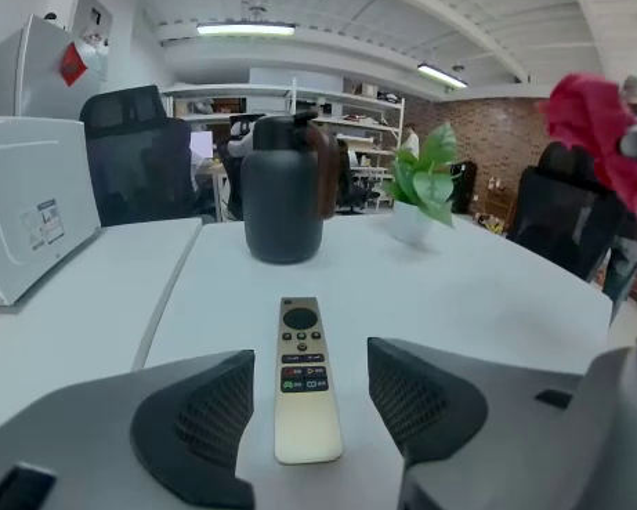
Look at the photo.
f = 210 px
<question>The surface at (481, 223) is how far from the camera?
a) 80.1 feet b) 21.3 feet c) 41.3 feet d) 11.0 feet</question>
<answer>d) 11.0 feet</answer>
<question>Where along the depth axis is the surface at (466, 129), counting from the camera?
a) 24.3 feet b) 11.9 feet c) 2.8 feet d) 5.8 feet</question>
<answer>b) 11.9 feet</answer>
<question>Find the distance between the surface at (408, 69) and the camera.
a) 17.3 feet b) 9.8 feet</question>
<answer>b) 9.8 feet</answer>
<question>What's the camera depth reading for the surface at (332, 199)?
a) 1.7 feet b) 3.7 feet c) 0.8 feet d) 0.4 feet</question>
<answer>c) 0.8 feet</answer>
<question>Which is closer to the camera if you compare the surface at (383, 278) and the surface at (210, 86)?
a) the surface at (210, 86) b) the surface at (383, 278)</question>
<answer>b) the surface at (383, 278)</answer>
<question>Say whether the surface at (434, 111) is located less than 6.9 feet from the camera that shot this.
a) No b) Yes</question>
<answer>a) No</answer>
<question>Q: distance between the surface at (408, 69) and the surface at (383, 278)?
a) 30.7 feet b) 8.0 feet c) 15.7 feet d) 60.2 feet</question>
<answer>c) 15.7 feet</answer>
